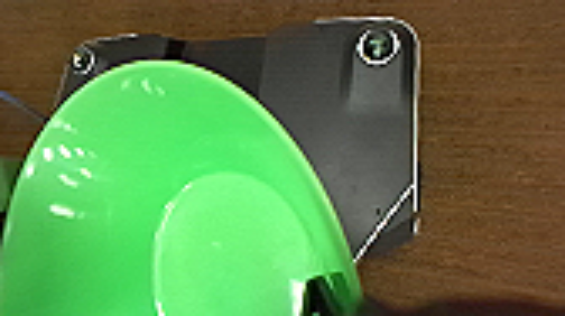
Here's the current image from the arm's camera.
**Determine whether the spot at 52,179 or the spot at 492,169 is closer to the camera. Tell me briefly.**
The spot at 52,179, by the look of it.

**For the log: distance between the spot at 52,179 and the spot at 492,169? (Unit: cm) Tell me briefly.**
About 70.5 cm apart.

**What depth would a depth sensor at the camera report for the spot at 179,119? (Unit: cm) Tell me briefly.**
Estimated at 15.4 cm.

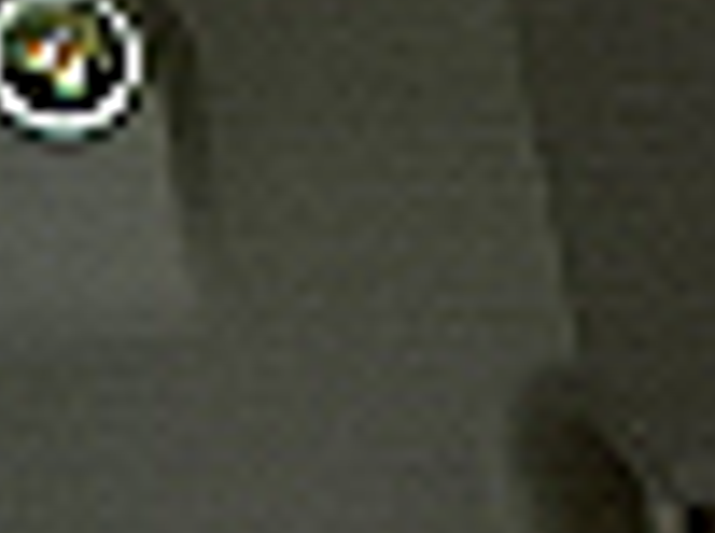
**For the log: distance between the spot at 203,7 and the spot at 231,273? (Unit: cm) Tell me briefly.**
About 10.3 cm apart.

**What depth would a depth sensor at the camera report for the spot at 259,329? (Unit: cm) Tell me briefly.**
Estimated at 44.0 cm.

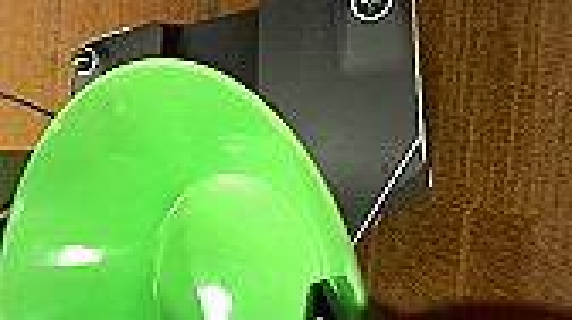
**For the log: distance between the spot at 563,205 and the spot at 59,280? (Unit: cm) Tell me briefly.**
About 75.9 cm apart.

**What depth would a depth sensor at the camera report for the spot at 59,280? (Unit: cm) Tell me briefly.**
Estimated at 16.4 cm.

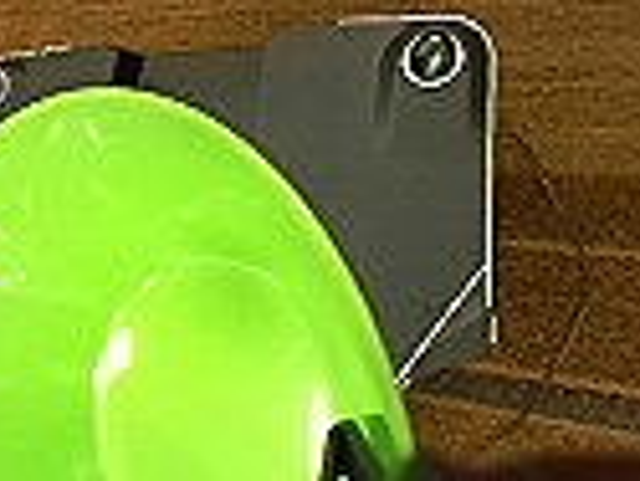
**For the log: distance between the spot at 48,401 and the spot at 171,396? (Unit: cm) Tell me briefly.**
About 5.2 cm apart.

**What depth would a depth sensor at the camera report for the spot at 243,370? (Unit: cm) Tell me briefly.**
Estimated at 15.9 cm.

